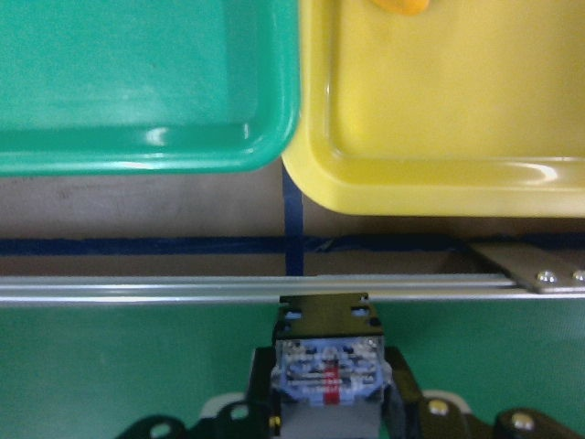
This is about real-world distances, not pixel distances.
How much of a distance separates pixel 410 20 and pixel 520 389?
0.561ft

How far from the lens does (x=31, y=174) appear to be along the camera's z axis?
19.4cm

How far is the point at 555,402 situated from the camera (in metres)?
0.175

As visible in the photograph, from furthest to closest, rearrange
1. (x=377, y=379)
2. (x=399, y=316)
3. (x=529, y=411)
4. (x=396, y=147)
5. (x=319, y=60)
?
(x=396, y=147) → (x=319, y=60) → (x=399, y=316) → (x=377, y=379) → (x=529, y=411)

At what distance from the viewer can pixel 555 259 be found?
0.198 m

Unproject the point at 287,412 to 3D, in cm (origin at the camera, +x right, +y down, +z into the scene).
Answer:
(-0.2, 6.2, 13.7)

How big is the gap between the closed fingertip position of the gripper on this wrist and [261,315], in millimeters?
32

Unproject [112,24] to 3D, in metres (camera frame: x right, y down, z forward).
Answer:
(-0.086, -0.092, 0.200)

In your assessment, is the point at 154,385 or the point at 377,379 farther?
the point at 154,385

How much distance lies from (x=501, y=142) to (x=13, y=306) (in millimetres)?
233

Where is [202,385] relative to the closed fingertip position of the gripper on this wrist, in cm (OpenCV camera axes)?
(-4.9, 1.0, 1.4)

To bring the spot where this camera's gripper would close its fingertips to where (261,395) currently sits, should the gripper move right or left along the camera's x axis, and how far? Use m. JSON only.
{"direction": "left", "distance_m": 0.021}

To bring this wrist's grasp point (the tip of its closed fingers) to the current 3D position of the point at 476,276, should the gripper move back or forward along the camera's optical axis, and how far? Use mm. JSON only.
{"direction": "forward", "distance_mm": 23}

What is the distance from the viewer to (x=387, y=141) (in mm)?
216

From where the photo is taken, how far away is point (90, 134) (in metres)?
0.209

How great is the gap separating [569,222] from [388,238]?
97 mm

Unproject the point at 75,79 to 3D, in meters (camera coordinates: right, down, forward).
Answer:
(-0.107, -0.068, 0.206)

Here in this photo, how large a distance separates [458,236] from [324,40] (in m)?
0.123

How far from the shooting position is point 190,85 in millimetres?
206

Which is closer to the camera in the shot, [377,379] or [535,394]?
[377,379]

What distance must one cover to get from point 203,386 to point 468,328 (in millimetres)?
109

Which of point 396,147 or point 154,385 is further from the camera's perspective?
point 396,147

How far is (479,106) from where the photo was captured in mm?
212

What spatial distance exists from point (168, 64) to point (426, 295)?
157 millimetres

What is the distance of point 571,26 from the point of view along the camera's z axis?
7.98 inches

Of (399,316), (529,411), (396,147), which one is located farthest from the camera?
(396,147)

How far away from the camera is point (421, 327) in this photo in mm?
167
